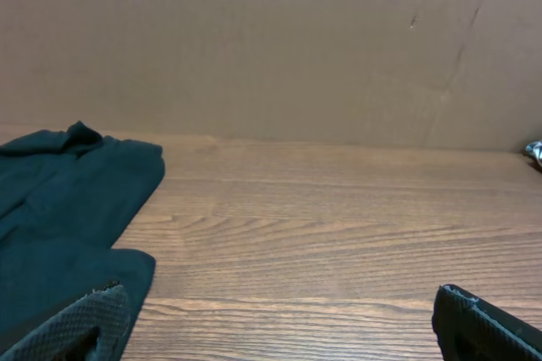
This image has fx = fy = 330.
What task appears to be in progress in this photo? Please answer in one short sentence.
The gripper appears to be handling or folding a piece of fabric on a flat surface.
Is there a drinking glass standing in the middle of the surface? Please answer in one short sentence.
No, there is no drinking glass there.
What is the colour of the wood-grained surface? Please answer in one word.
Brown
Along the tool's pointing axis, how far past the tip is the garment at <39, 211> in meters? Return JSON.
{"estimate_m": 0.238}
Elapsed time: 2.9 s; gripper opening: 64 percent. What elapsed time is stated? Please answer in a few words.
2.9 s
